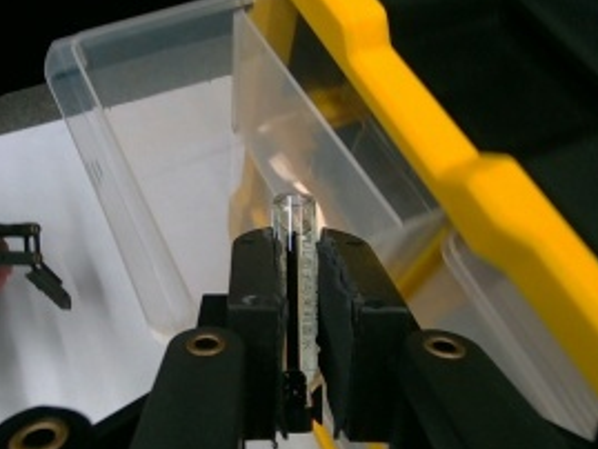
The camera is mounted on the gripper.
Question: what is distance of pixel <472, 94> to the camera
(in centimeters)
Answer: 16.8

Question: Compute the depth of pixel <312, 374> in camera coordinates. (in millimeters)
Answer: 89

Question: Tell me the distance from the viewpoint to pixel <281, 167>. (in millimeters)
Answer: 222

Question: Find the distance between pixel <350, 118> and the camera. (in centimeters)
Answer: 29.4

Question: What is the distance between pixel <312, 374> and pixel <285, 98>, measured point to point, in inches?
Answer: 5.2

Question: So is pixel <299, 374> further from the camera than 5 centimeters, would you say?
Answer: Yes.

